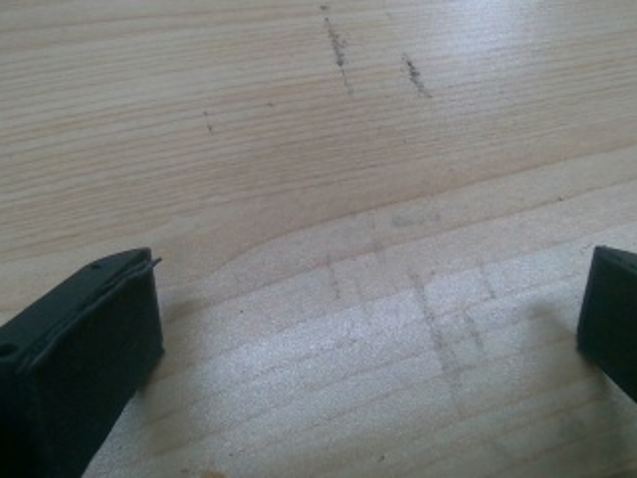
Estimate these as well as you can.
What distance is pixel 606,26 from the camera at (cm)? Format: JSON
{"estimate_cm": 14.3}
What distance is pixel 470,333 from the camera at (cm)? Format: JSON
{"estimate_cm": 10.2}
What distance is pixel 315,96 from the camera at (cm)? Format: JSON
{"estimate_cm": 13.2}
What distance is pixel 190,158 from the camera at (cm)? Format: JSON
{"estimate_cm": 12.3}
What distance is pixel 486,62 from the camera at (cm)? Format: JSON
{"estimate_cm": 13.7}
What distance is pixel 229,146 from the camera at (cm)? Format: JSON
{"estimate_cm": 12.4}
